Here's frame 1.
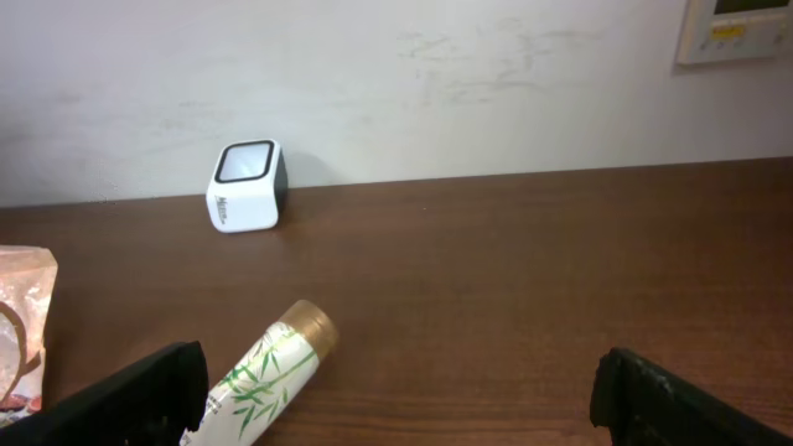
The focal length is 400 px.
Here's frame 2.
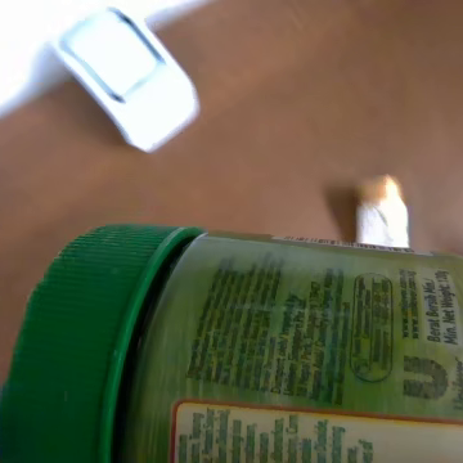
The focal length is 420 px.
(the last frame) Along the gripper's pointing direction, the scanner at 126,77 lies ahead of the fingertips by 15.8in.
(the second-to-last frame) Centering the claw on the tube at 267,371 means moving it 3.4in left and 5.3in down.
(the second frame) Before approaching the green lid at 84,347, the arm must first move 1.0in left and 1.0in up.
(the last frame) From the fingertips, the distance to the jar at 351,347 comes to 1.4in.
